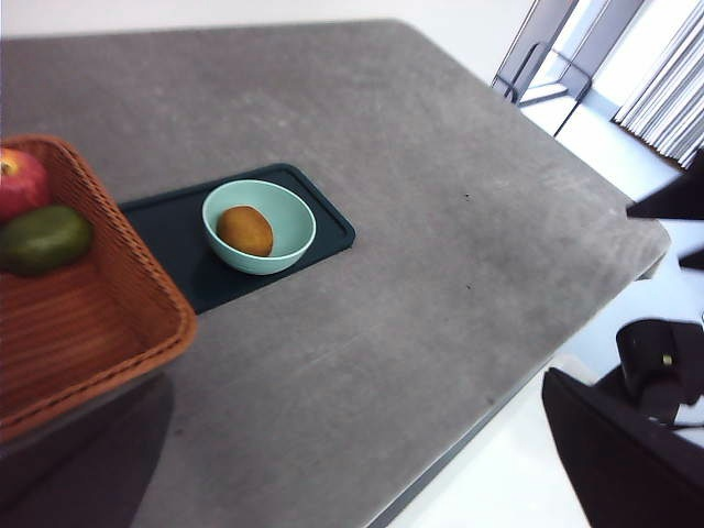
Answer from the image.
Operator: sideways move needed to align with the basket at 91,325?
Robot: left 0.241m
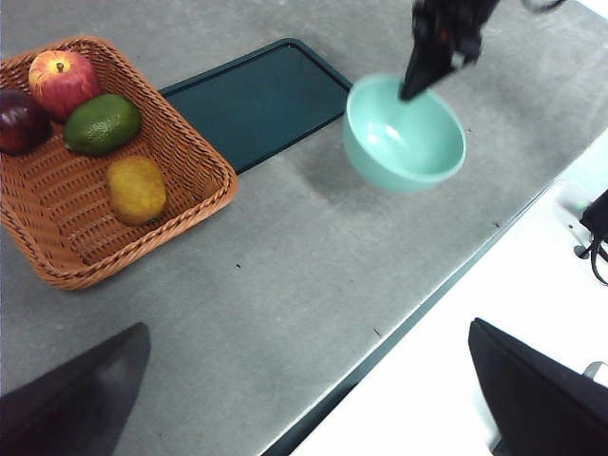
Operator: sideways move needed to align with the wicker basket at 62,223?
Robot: left 0.252m
